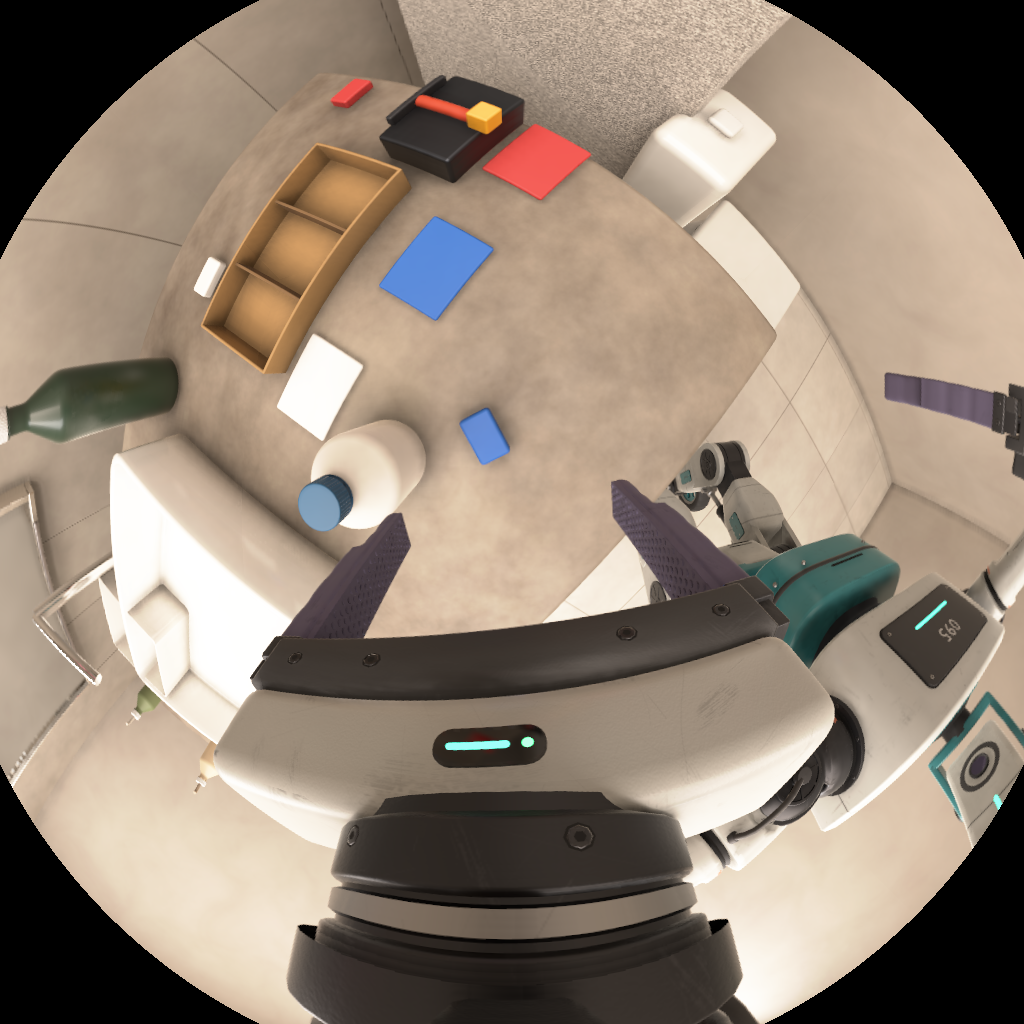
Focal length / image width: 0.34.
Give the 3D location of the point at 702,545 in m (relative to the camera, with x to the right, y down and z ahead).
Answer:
(0.071, 0.013, 0.115)

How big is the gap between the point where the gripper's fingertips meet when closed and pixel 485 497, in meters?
0.17

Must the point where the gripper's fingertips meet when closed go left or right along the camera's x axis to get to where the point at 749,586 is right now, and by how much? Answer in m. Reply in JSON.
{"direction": "right", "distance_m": 0.074}

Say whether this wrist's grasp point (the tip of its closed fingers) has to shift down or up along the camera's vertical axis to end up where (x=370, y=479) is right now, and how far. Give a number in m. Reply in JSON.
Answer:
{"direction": "up", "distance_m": 0.027}

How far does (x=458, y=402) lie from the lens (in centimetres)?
34.3

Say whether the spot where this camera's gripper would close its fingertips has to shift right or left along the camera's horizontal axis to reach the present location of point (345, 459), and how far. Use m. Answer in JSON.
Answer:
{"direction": "left", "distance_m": 0.125}

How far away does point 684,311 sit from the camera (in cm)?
30.4

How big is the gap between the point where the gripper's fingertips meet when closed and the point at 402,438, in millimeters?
156

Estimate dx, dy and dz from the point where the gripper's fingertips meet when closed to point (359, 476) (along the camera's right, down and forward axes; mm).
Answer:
(-113, -28, 34)

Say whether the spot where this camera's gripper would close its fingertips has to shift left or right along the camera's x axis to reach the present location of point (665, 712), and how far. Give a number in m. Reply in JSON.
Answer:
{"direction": "right", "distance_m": 0.028}

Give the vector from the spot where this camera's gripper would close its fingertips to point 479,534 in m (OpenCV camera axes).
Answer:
(-0.035, 0.024, 0.188)

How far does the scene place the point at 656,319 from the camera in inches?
12.17

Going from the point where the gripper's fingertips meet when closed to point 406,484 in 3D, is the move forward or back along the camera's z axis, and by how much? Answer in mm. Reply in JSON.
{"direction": "forward", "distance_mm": 82}

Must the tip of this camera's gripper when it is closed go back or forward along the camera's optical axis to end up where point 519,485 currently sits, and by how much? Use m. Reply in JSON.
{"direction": "forward", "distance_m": 0.168}

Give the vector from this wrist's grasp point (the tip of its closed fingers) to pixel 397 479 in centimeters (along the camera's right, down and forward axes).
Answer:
(-9.0, -2.8, 5.9)

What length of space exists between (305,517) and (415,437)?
6.14 inches

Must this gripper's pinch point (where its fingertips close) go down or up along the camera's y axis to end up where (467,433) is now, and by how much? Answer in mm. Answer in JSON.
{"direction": "up", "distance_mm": 80}

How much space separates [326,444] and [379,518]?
0.253ft

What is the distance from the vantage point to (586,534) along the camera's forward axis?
0.40 metres

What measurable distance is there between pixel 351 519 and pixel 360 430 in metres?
0.07
